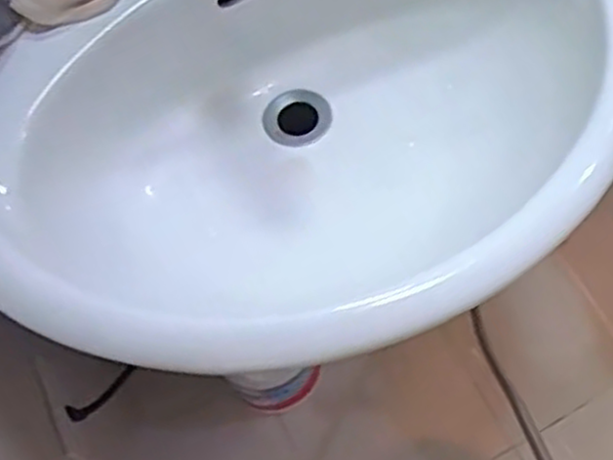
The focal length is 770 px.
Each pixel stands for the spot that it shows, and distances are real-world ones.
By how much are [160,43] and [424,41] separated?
0.763ft

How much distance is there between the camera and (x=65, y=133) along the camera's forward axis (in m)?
0.631

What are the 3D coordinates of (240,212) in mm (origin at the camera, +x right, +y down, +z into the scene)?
(-57, -16, 703)

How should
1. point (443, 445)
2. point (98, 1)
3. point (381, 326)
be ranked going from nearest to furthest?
point (381, 326)
point (98, 1)
point (443, 445)

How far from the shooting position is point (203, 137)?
0.701 meters

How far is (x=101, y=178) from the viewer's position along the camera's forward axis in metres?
0.668

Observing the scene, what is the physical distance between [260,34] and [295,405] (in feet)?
2.430

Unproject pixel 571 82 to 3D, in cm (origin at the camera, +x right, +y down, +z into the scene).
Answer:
(23.0, -12.8, 64.1)

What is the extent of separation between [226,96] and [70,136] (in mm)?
141

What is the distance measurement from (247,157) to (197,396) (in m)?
0.695

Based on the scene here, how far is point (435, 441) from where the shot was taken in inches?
47.45

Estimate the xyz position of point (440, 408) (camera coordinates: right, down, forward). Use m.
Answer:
(0.214, 0.282, 1.206)

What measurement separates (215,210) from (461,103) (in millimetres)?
242

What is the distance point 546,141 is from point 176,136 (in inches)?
12.83

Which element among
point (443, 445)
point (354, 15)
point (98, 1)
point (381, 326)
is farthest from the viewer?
point (443, 445)

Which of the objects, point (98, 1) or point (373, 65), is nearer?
point (98, 1)

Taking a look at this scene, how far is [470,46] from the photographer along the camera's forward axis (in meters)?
0.683

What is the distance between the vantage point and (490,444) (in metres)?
1.169

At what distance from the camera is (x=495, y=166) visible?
684mm

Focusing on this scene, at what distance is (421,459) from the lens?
1211 millimetres

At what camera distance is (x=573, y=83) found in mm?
640

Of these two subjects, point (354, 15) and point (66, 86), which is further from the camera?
point (354, 15)

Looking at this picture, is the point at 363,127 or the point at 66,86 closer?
the point at 66,86
